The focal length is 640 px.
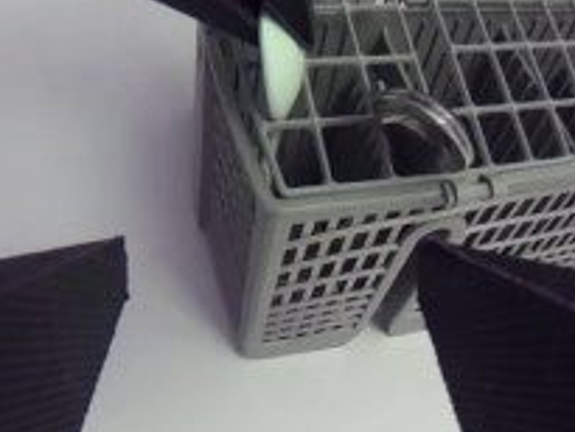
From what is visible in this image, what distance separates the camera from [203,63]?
0.20m

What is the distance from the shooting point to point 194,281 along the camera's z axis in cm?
27.4

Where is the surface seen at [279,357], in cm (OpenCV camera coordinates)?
(-0.3, 5.9, 26.2)

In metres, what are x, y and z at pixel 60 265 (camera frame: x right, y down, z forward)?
(-0.033, 0.008, 0.089)

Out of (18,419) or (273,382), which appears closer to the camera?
(18,419)

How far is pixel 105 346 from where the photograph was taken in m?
0.11

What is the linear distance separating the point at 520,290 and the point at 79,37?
0.33 metres

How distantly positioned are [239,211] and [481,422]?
0.401 ft

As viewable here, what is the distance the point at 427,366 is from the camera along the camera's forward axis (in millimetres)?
267

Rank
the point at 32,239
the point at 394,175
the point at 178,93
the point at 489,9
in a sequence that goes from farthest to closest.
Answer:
the point at 178,93, the point at 32,239, the point at 489,9, the point at 394,175

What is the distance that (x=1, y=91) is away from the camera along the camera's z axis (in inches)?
12.44

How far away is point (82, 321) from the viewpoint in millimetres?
98

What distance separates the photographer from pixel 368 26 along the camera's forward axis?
7.52 inches

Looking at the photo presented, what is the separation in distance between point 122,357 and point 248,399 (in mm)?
53

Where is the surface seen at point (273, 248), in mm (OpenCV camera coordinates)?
(-4, 9, 179)

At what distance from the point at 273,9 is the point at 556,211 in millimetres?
126

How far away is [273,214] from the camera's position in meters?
0.16

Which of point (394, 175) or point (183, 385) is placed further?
point (183, 385)

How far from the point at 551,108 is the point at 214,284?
0.520 feet

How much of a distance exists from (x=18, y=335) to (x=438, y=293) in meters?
0.07

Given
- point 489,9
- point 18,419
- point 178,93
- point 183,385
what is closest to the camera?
point 18,419

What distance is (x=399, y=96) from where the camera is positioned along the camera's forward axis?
5.88 inches

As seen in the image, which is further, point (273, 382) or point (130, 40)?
point (130, 40)
